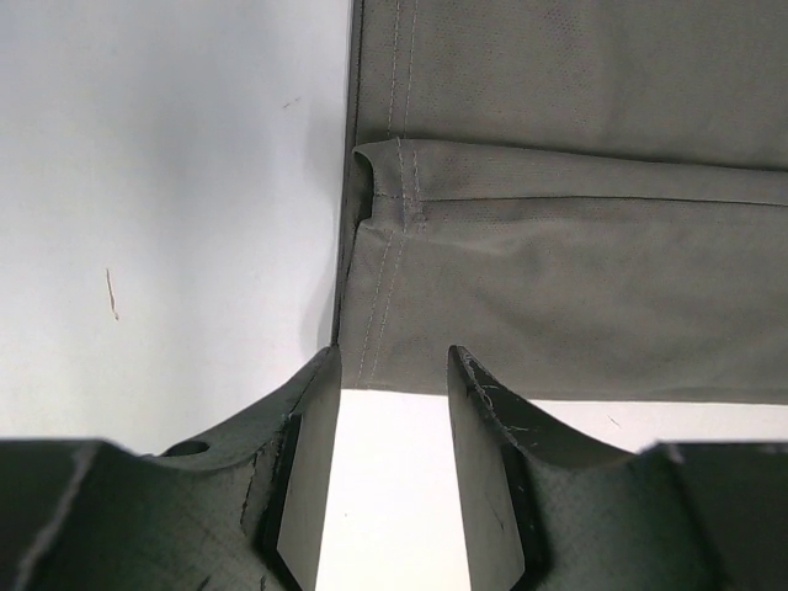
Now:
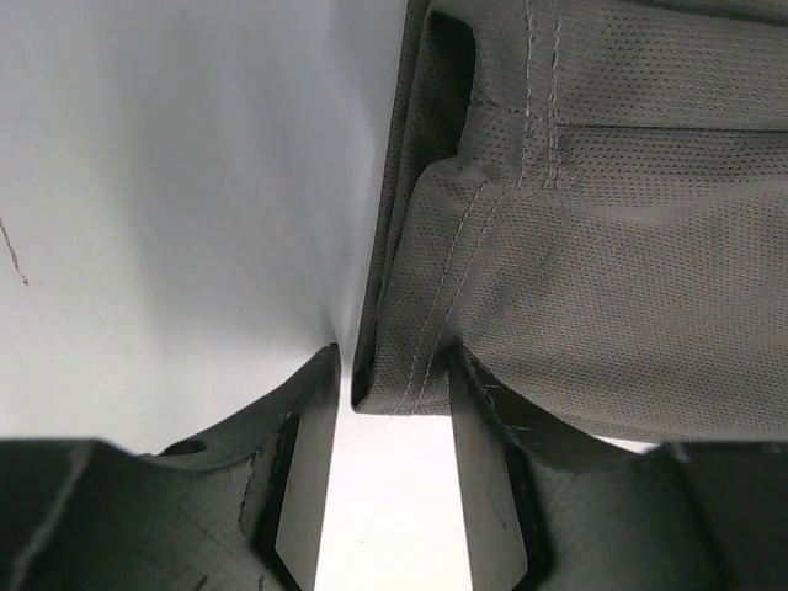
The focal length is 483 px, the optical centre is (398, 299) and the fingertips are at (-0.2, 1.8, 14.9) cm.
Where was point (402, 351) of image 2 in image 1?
[358, 337]
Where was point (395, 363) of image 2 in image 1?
[353, 345]
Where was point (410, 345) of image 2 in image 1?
[363, 333]
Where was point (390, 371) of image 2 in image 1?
[354, 351]
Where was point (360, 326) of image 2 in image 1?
[332, 324]
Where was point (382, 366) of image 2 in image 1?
[348, 348]
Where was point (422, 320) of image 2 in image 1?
[369, 316]
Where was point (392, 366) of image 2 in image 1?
[354, 348]
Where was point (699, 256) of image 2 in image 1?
[526, 268]
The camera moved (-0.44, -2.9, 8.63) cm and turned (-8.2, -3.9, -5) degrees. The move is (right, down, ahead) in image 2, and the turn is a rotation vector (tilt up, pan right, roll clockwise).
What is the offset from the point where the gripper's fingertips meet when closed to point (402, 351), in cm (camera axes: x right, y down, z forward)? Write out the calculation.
In image 1: (358, 337)
Lens distortion: small
Without the rotation = (358, 337) rotated by (8.2, 3.9, 5) degrees = (391, 266)
Disparity in y = 266 - 351 = -85 px
Pixels from centre = 266 - 299 = -33 px
Depth = (focal length * move down - pixels from centre * move ahead) / disparity = (483 * (-2.9) - (-33) * 8.63) / (-85) = (-1400.7 - (-284.79)) / (-85) = -1115.91 / (-85) = 13.1 cm
Right of the camera = (x - centre x) * depth / focal length = (402 - 398) * 13.1 / 483 = 0.1 cm
Down from the camera = (y - centre y) * depth / focal length = (351 - 299) * 13.1 / 483 = 1.4 cm
From the fingertips = (right, down, depth) - fingertips = (0.1, 1.4, 13.1) - (-0.2, 1.8, 14.9) = (0.3, -0.4, -1.8) cm
Between the fingers? maybe
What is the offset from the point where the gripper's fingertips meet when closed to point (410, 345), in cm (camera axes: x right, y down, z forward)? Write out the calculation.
In image 1: (363, 333)
Lens distortion: small
Without the rotation = (363, 333) rotated by (8.2, 3.9, 5) degrees = (396, 262)
Disparity in y = 262 - 345 = -83 px
Pixels from centre = 262 - 299 = -37 px
Depth = (focal length * move down - pixels from centre * move ahead) / disparity = (483 * (-2.9) - (-37) * 8.63) / (-83) = (-1400.7 - (-319.31)) / (-83) = -1081.39 / (-83) = 13.0 cm
Right of the camera = (x - centre x) * depth / focal length = (410 - 398) * 13.0 / 483 = 0.3 cm
Down from the camera = (y - centre y) * depth / focal length = (345 - 299) * 13.0 / 483 = 1.2 cm
From the fingertips = (right, down, depth) - fingertips = (0.3, 1.2, 13.0) - (-0.2, 1.8, 14.9) = (0.5, -0.6, -1.9) cm
Between the fingers? no
